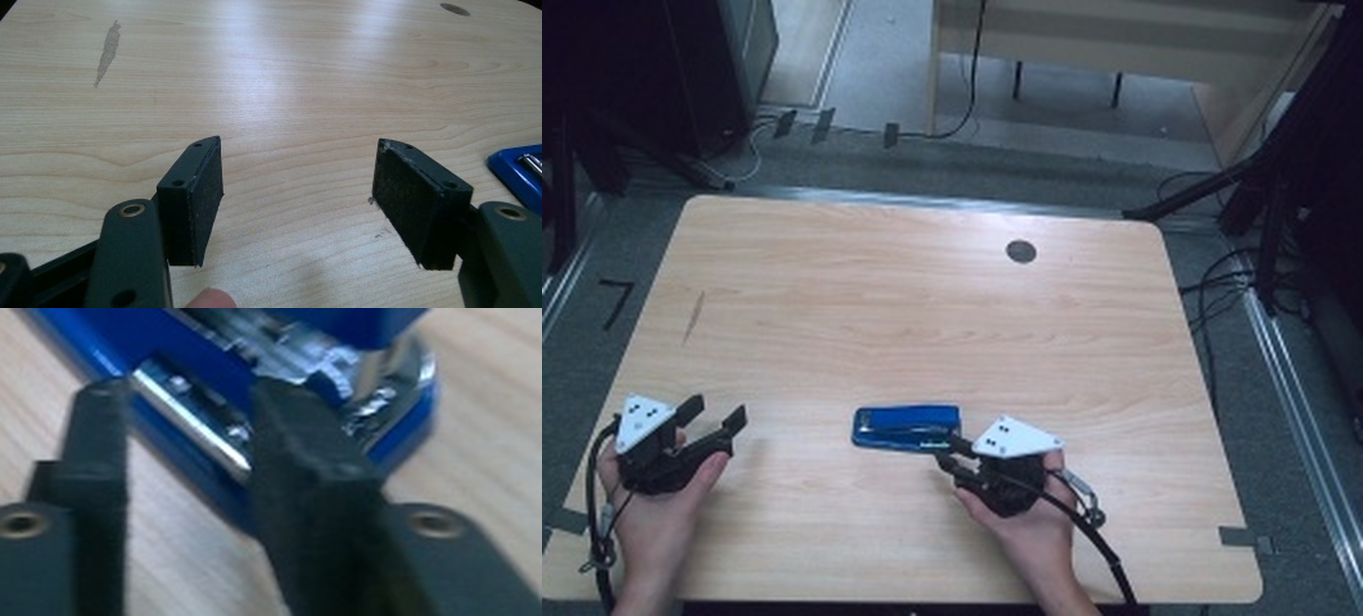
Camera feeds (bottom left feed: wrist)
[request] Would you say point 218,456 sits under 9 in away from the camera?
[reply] yes
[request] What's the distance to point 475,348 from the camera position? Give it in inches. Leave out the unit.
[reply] 6.4
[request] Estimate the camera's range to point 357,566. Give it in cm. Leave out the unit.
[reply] 7.9
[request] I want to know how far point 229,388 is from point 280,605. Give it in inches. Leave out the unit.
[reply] 1.7
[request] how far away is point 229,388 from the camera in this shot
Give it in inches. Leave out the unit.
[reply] 4.6
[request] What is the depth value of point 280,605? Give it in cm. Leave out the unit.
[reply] 12.2
